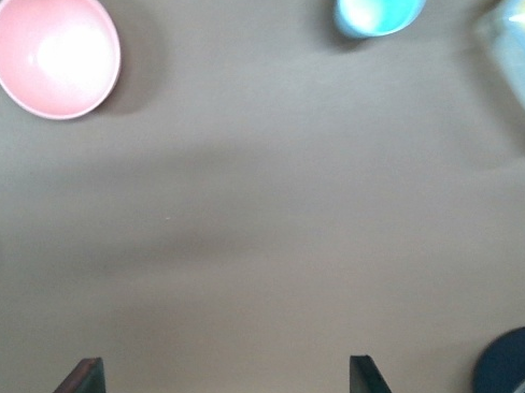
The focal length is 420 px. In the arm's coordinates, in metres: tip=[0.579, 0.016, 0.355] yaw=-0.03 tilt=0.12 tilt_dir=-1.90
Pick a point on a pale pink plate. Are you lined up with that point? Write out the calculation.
Pale pink plate: pixel (54, 45)
Going straight down, the gripper lands at: (255, 193)
Error right in the picture ~ -0.225 m
Error up in the picture ~ 0.173 m
Picture right, in the arm's axes = (cos(yaw), sin(yaw)) = (cos(-0.03), sin(-0.03)) = (1.000, -0.030)
Picture up, in the arm's axes = (-sin(yaw), cos(yaw)) = (0.030, 1.000)
Move = error right * picture right + error up * picture up = -0.225 * (1.000, -0.030) + 0.173 * (0.030, 1.000) = (-0.220, 0.180) m
New position = tip + move = (0.579, 0.016) + (-0.220, 0.180) = (0.359, 0.196) m
Distance to move = sqrt((-0.220)**2 + 0.180**2) = 0.284 m
Lined up (within 0.02 m)? 0.284 >= 0.02, so no
